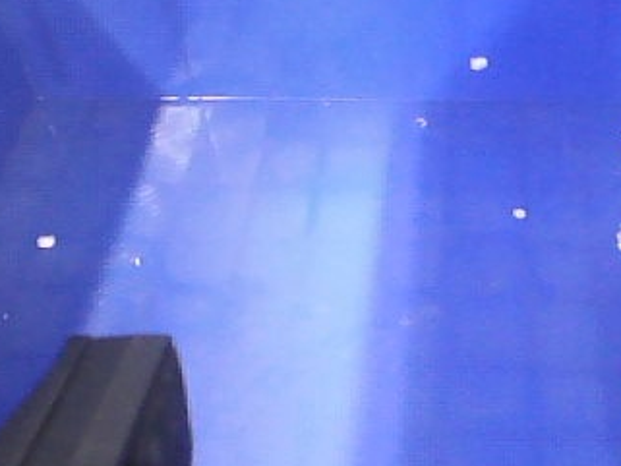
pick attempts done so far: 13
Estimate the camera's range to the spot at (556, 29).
Roughly 44.3 centimeters.
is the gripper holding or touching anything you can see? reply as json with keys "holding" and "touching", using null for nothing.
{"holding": null, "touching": null}
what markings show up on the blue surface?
scattered small white spots
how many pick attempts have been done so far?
13 pick attempts
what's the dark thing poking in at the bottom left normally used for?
it looks like a gripper finger, which is used for grabbing and holding things.
